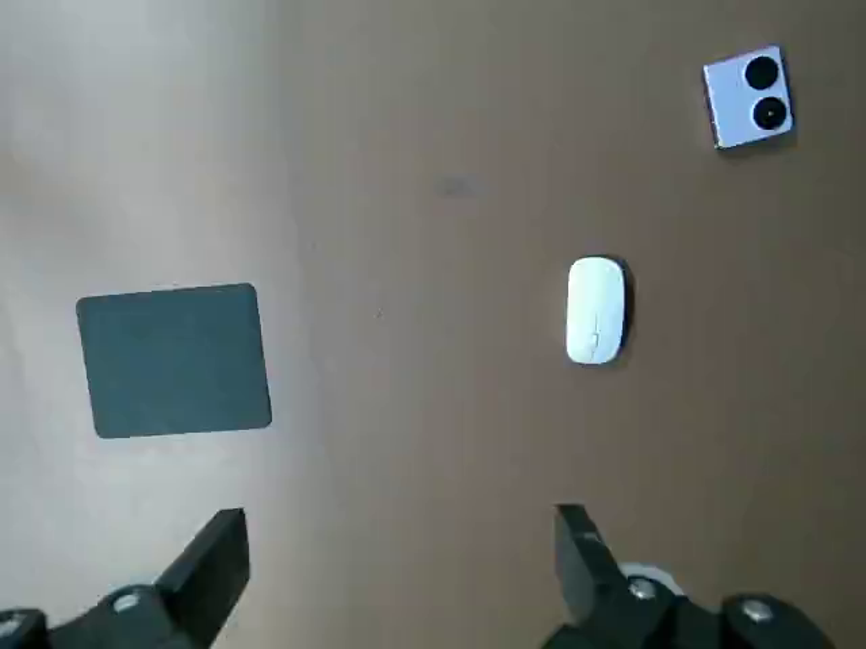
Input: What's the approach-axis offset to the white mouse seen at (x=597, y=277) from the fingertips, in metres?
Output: About 0.394 m, forward only.
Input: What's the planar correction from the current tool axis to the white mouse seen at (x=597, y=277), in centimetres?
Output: You'd move 17.5 cm to the right and 6.0 cm up.
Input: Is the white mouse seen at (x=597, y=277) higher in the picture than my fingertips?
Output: Yes.
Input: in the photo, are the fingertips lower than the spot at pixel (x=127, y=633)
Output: No.
